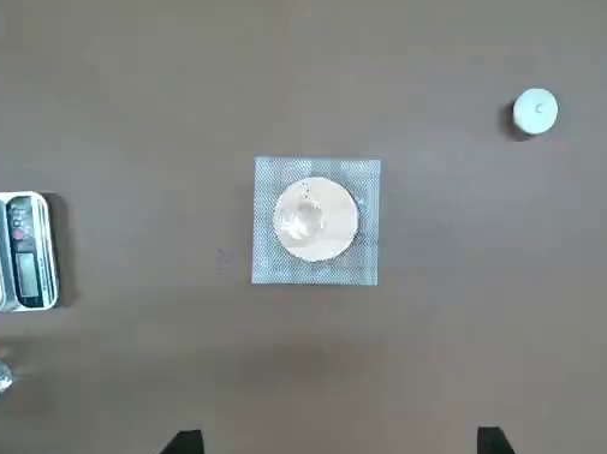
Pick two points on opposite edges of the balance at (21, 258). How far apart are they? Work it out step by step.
True size ≈ 14.7 cm
Endpoints: (21, 192), (21, 310)
Size in the image = 310 − 192 = 118 px
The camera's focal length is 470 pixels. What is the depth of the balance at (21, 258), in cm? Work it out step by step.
Depth = focal length × true size / size in the image = 470 × 14.7 / 118 = 58.6 cm
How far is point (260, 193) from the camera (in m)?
0.462
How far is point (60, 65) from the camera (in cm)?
57.6
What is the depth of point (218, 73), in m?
0.575
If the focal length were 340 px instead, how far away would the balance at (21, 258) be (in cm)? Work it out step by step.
Depth = focal length × true size / size in the image = 340 × 14.7 / 118 = 42.4 cm
